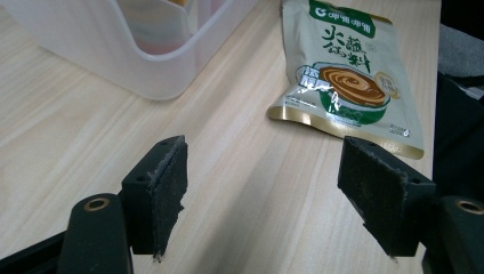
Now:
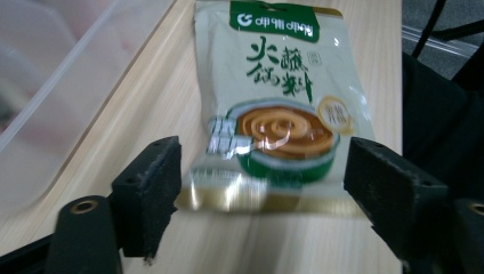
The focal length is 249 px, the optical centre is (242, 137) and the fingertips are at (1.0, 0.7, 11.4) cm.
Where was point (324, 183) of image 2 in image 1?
[377, 125]
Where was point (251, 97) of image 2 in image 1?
[327, 60]
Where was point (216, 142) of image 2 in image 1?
[306, 79]
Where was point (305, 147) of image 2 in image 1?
[365, 98]
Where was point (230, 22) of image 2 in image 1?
[309, 11]
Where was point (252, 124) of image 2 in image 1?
[329, 75]
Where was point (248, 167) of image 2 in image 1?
[325, 100]
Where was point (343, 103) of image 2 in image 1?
[392, 79]
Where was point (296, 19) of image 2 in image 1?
[358, 19]
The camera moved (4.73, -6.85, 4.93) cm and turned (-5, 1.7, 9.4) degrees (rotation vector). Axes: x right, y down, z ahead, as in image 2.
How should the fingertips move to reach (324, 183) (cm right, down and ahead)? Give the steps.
In image 1: (377, 125)
Lens distortion: small
Corrected for the turn = (377, 125) rotated by (5, -1.7, -9.4) degrees = (364, 82)
Disparity in y = 82 − 183 = -101 px
Pixels from centre = 82 − 137 = -55 px
Depth = (focal length × move down − pixels from centre × move ahead) / disparity = (249 × (-6.85) − (-55) × 4.93) / (-101) = (-1705.65 − (-271.15)) / (-101) = -1434.5 / (-101) = 14.2 cm
Right of the camera = (x − centre x) × depth / focal length = (324 − 242) × 14.2 / 249 = 4.7 cm
Down from the camera = (y − centre y) × depth / focal length = (183 − 137) × 14.2 / 249 = 2.6 cm
From the fingertips = (right, down, depth) − fingertips = (4.7, 2.6, 14.2) − (1.0, 0.7, 11.4) = (3.7, 1.9, 2.8) cm
Is that point where the fingertips would close? no
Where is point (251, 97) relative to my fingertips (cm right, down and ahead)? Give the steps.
In image 1: (327, 60)
Lens distortion: small
Corrected for the turn = (327, 60) rotated by (5, -1.7, -9.4) degrees = (306, 24)
Disparity in y = 24 − 97 = -73 px
Pixels from centre = 24 − 137 = -113 px
Depth = (focal length × move down − pixels from centre × move ahead) / disparity = (249 × (-6.85) − (-113) × 4.93) / (-73) = (-1705.65 − (-557.09)) / (-73) = -1148.56 / (-73) = 15.7 cm
Right of the camera = (x − centre x) × depth / focal length = (251 − 242) × 15.7 / 249 = 0.6 cm
Down from the camera = (y − centre y) × depth / focal length = (97 − 137) × 15.7 / 249 = -2.5 cm
From the fingertips = (right, down, depth) − fingertips = (0.6, -2.5, 15.7) − (1.0, 0.7, 11.4) = (-0.4, -3.2, 4.3) cm
Is that point where the fingertips would close? no
